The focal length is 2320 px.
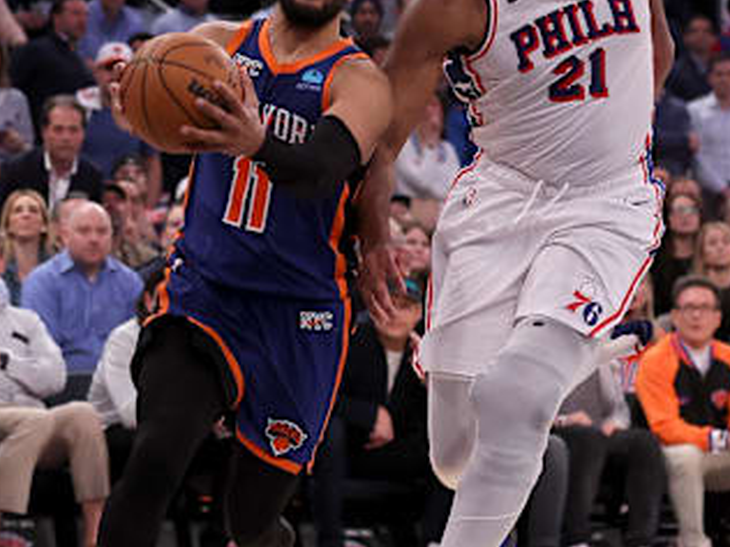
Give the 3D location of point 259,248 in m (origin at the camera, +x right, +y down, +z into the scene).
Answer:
(-0.27, -0.06, 5.86)

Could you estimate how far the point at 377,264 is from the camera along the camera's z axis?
19.7 feet

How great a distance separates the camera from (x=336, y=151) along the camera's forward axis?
17.9 feet

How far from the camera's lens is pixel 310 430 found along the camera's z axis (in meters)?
5.95

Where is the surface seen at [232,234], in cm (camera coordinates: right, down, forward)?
(-34, -10, 588)

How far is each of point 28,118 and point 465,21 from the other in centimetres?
854

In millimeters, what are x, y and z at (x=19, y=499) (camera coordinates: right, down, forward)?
(-1602, 1050, 10746)

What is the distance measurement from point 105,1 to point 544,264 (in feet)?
32.8

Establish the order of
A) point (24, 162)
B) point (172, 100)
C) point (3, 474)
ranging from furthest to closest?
1. point (24, 162)
2. point (3, 474)
3. point (172, 100)

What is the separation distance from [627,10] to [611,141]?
14.1 inches

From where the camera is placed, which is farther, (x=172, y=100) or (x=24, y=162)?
(x=24, y=162)

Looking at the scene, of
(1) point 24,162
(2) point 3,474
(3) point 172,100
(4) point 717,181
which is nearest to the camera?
(3) point 172,100

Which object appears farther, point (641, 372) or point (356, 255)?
point (641, 372)

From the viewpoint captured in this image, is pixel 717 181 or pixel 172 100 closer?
pixel 172 100

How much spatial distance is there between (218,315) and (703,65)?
1183cm

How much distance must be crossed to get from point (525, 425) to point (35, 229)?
6.67 metres

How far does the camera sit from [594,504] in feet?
40.5

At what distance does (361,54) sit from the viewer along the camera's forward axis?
19.6ft

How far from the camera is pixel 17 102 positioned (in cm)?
1417

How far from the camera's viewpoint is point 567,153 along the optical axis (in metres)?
6.15

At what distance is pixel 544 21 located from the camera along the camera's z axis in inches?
239

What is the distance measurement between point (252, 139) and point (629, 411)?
7575mm

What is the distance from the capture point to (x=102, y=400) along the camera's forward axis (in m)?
11.1
